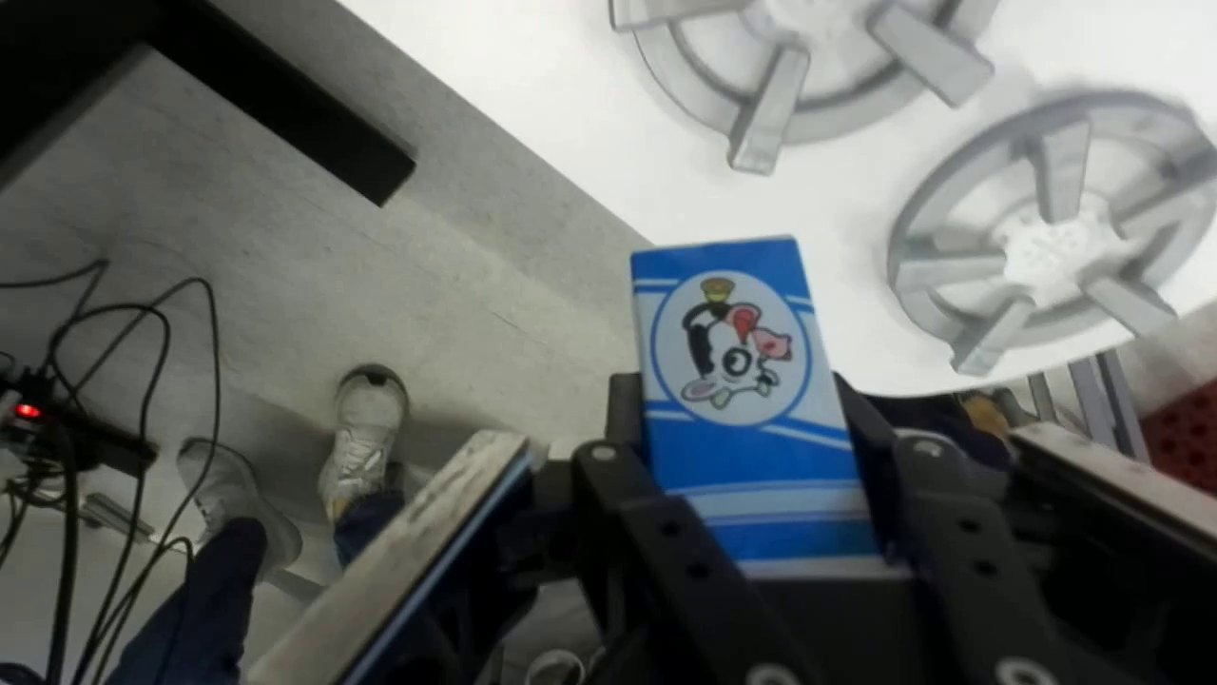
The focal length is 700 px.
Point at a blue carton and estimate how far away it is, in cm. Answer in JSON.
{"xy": [749, 445], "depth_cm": 13.3}
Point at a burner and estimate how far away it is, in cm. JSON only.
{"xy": [783, 69], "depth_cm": 25.3}
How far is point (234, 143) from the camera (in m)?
0.845
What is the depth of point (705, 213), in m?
0.317
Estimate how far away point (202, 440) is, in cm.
121.4
